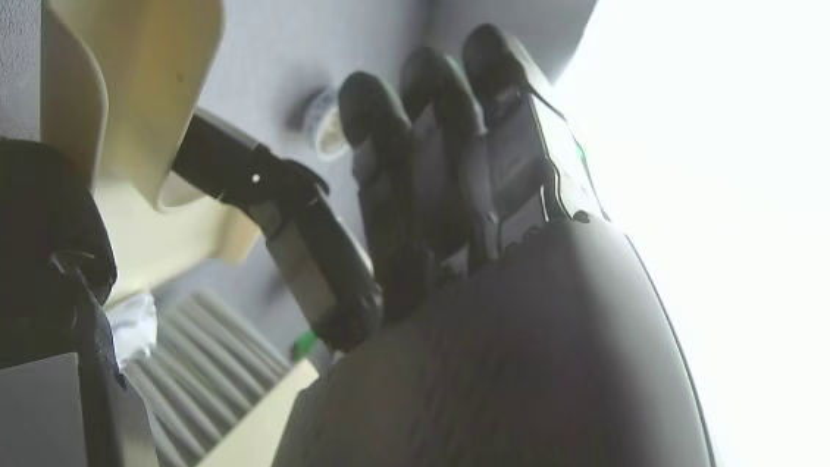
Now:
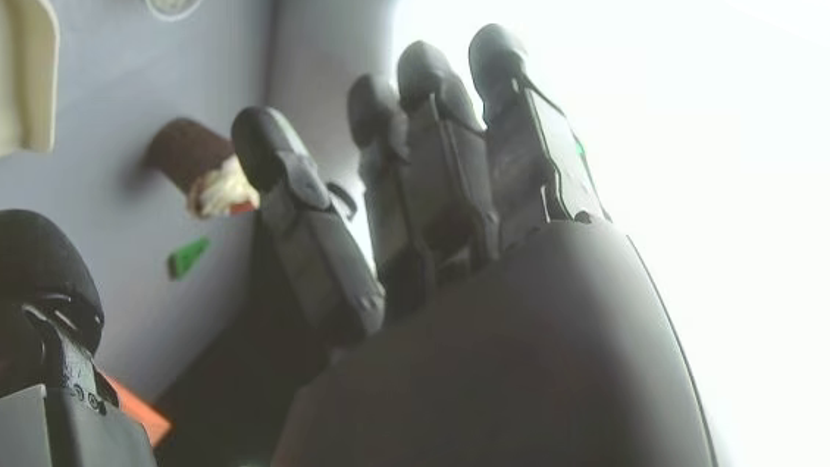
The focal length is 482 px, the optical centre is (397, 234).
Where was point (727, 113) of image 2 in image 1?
out of view
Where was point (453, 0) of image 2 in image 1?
[572, 111]
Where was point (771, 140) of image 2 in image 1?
out of view
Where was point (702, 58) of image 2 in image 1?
out of view
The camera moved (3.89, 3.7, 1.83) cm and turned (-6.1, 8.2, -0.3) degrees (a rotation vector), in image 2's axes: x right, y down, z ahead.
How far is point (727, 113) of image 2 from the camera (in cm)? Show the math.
Match in image 1: out of view, so can't triangulate
Estimated depth ≈ 33.0 cm
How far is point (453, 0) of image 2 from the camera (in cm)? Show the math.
Match in image 1: (572, 111)
Lens distortion: small
With the camera's turn undone = (572, 111) rotated by (6.1, -8.2, 0.3) degrees = (502, 62)
Shift in y = 62 - 0 = 62 px
Pixels from centre = 62 - 234 = -172 px
Depth = (focal length × move down - pixels from centre × move ahead) / shift = (482 × 3.7 - (-172) × 1.83) / 62 = (1783.4 - (-314.76)) / 62 = 2098.16 / 62 = 33.8 cm
